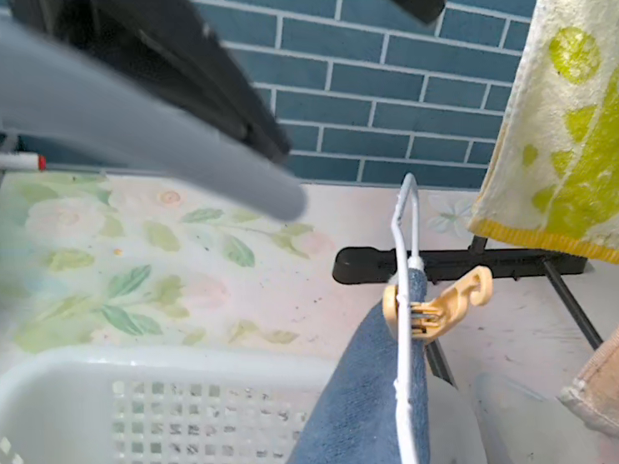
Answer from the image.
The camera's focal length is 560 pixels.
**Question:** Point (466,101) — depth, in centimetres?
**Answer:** Approximately 74.5 cm.

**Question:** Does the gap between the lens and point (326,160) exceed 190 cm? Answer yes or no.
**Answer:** No.

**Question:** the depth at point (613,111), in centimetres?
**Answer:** Looks like 33.7 cm.

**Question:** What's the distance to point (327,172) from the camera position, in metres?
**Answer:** The depth is 0.783 m.

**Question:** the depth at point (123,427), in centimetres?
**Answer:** 37.0 cm, roughly.

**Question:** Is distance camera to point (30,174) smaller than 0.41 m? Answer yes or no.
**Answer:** No.

